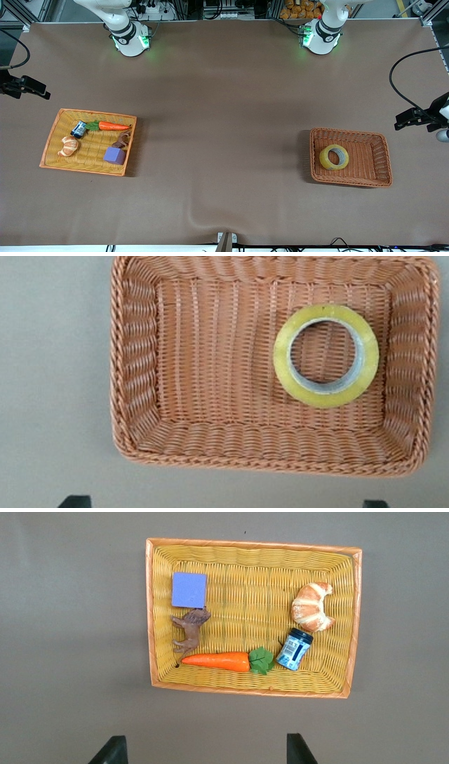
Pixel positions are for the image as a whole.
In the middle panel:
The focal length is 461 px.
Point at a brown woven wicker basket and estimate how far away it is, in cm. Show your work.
Location: (141, 359)
Edges: (111, 349), (435, 364)
Size in pixels = sqrt((435 - 111)**2 + (364 - 349)**2) = 324 px
Physical size ~ 34.3 cm
Depth = focal length * physical size / size in pixels = 461 * 34.3 / 324 = 48.8 cm
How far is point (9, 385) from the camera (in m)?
0.560
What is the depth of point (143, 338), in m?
0.523
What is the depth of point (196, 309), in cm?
54.0
